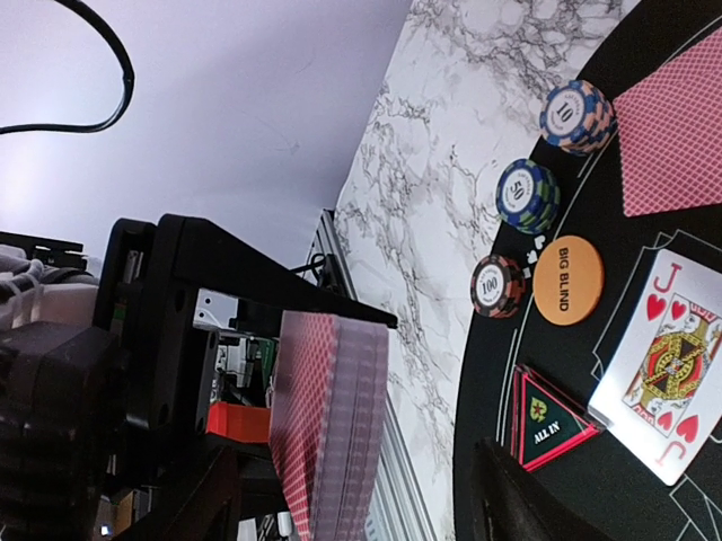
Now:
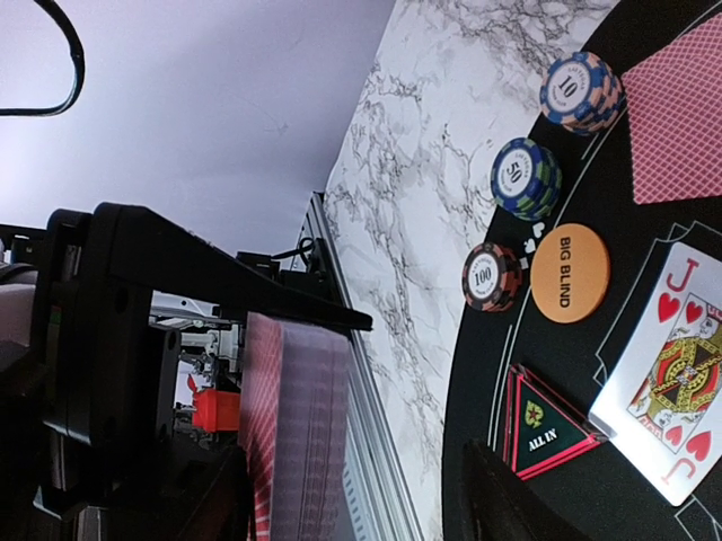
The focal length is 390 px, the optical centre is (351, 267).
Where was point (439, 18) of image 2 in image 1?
[445, 44]
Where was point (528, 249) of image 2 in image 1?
[530, 260]
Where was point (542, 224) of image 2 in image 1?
[542, 237]
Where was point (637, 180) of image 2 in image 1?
[627, 195]
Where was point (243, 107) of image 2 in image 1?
[256, 127]
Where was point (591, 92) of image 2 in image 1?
[585, 118]
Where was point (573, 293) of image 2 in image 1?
[571, 298]
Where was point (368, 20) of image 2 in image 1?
[376, 44]
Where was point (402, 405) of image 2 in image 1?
[413, 409]
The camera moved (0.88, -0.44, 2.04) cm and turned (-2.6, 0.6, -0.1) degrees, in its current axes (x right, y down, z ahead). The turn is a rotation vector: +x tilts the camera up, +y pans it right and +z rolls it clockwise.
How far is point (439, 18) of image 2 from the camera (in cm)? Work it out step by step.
Same point in image 1: (445, 44)
Lens distortion: too large to triangulate
Estimated depth ≈ 32.3 cm
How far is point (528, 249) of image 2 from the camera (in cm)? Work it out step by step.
Same point in image 1: (530, 260)
Lens distortion: too large to triangulate
Estimated depth ≈ 20.2 cm
